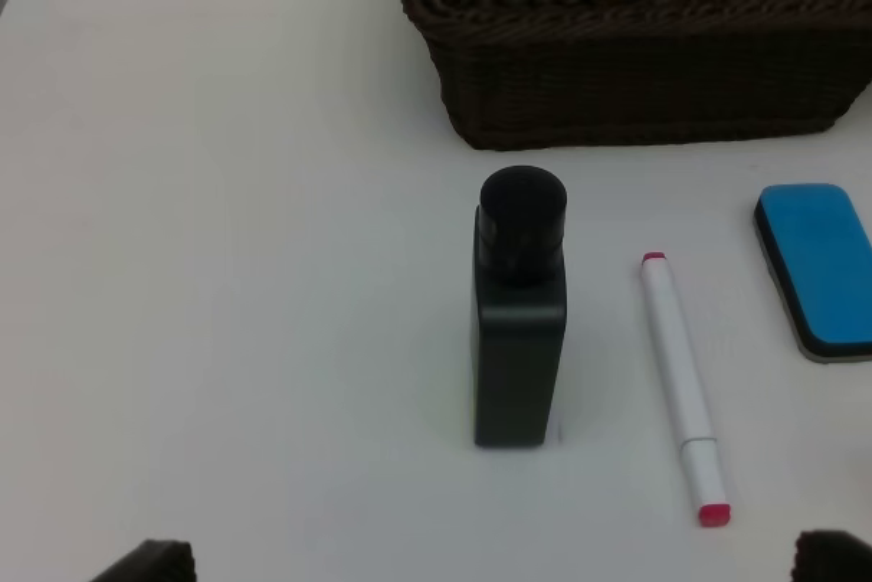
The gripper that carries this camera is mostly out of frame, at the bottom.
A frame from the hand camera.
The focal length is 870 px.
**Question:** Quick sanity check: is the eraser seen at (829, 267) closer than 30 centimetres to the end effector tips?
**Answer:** No.

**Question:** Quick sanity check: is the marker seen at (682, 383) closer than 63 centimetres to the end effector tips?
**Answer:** Yes.

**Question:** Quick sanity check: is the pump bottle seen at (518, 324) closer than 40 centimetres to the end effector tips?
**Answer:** Yes.

